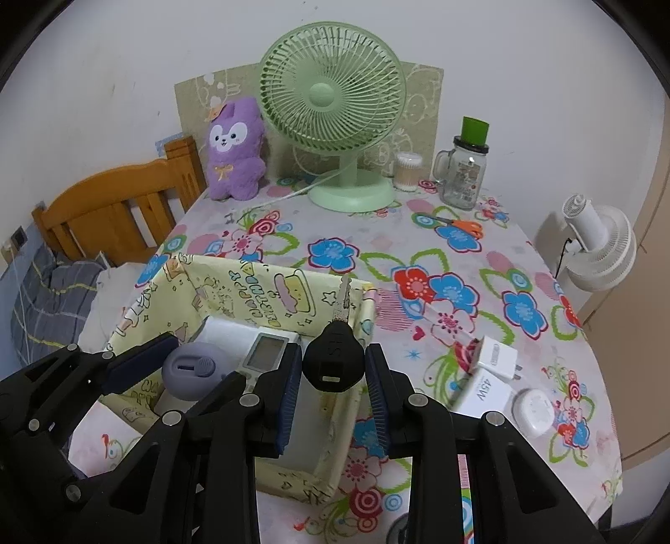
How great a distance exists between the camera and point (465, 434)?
6.4 cm

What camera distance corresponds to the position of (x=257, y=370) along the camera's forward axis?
214 millimetres

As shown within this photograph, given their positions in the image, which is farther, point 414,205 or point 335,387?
point 414,205

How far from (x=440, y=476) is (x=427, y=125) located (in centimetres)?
61.4

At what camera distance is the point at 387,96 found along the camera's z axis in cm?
26.8

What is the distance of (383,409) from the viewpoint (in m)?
0.077

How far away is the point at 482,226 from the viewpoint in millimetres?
422

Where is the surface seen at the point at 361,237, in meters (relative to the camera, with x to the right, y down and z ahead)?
(0.043, -0.077, 0.393)

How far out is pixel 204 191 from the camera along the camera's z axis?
0.543m

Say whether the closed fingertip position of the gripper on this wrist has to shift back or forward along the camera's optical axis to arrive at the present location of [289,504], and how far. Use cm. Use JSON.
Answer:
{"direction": "back", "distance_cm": 3.7}

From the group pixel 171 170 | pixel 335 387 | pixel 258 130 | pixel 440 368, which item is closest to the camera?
pixel 335 387

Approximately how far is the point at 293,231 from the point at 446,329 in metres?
0.273

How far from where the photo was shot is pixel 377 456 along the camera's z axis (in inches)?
7.25

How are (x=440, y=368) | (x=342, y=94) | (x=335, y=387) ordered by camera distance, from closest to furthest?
(x=335, y=387)
(x=440, y=368)
(x=342, y=94)

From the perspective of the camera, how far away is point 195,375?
4.75 inches

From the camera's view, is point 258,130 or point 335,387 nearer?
point 335,387

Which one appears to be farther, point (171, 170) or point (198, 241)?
point (171, 170)

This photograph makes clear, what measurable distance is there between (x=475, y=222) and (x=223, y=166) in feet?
1.650

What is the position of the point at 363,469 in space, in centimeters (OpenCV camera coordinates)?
(2.6, 15.4, 17.6)

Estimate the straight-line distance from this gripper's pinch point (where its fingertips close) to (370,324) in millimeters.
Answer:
47

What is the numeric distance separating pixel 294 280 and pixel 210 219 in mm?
345

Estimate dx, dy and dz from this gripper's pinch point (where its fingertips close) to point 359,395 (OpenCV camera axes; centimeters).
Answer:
(1.3, 2.5, 0.7)

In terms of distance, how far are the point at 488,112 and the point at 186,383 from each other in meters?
0.702

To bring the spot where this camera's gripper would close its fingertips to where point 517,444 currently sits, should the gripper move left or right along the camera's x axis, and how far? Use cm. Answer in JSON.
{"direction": "right", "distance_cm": 5.2}

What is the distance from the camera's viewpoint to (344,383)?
11.6 cm

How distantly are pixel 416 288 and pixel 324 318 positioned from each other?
15.2cm

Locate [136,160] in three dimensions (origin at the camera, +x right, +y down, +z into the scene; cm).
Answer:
(-53.9, -34.6, 49.0)
